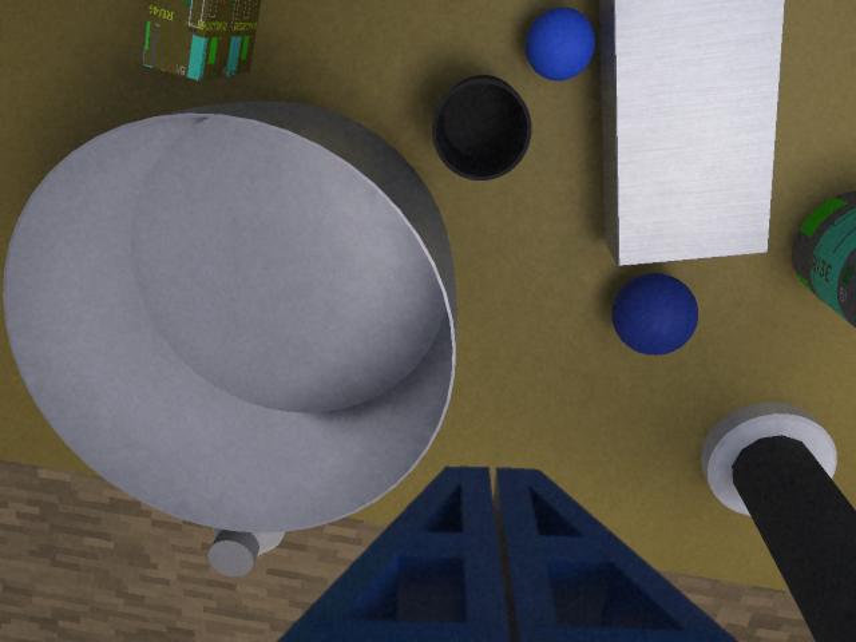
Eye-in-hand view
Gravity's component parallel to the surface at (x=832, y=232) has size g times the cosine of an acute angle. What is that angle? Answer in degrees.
0
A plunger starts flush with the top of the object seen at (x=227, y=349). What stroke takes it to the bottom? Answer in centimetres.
12.7
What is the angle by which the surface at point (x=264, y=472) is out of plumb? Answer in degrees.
3
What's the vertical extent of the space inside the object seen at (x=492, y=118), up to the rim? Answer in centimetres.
5.2
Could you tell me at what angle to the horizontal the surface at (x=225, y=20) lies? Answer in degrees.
90
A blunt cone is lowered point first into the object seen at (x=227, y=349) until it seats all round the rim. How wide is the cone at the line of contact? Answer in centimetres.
24.2
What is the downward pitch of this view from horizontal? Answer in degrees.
67
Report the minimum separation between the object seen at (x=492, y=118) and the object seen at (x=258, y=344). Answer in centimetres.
2.2
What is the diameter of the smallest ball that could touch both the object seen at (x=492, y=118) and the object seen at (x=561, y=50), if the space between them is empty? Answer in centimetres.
1.5
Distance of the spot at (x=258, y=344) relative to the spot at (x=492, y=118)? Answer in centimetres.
23.4
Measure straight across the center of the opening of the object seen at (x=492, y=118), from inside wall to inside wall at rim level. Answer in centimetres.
5.1
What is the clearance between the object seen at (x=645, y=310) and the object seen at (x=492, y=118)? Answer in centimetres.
11.4
